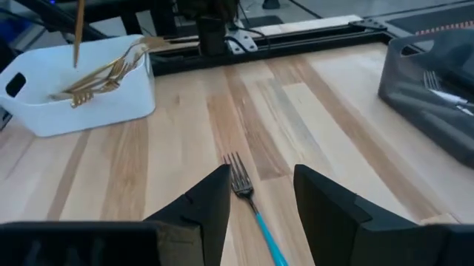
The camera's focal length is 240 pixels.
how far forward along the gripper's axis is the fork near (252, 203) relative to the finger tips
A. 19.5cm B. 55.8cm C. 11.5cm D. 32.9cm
C
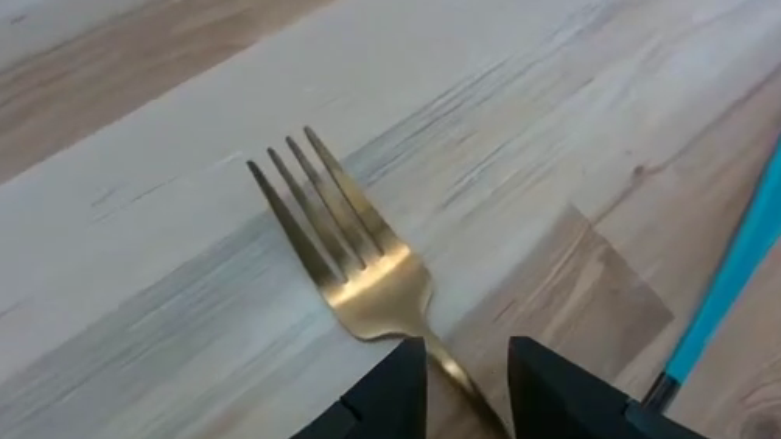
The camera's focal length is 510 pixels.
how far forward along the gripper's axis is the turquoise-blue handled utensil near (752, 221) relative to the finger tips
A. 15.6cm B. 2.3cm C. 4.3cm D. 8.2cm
C
